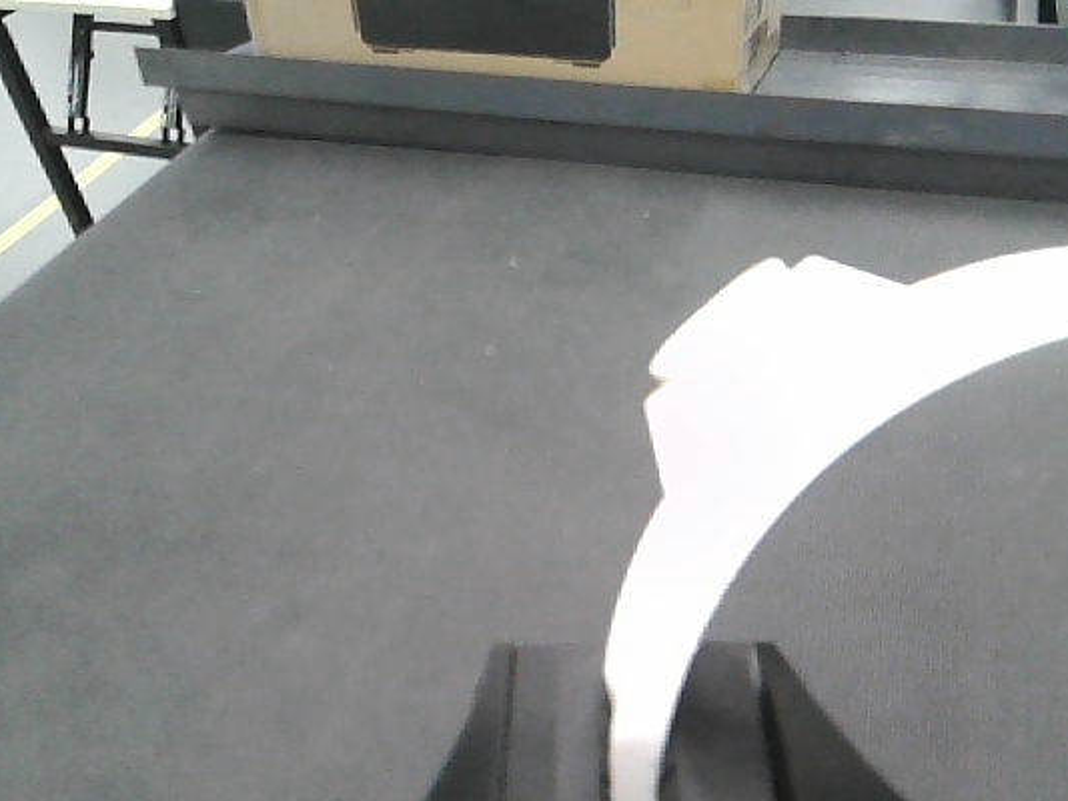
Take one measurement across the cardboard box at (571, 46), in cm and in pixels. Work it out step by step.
True span ≈ 50.9 cm
Edges: (257, 46), (778, 46)
Span in pixels = 778 - 257 = 521 px
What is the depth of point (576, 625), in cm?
54.3
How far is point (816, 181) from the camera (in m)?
0.901
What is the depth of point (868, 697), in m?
0.498
